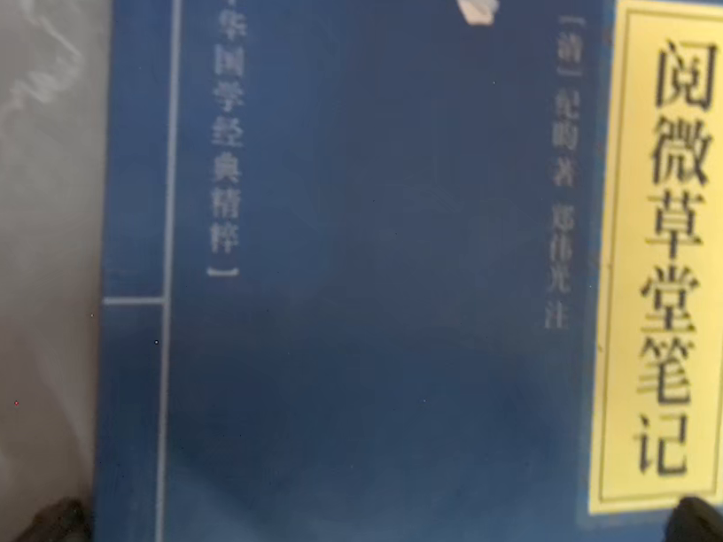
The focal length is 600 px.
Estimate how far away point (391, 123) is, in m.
0.100
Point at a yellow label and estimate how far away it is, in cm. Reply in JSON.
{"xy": [689, 48], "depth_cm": 11.4}
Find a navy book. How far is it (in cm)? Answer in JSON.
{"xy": [459, 104], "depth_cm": 10.3}
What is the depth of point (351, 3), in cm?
9.8
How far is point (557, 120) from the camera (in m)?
0.108
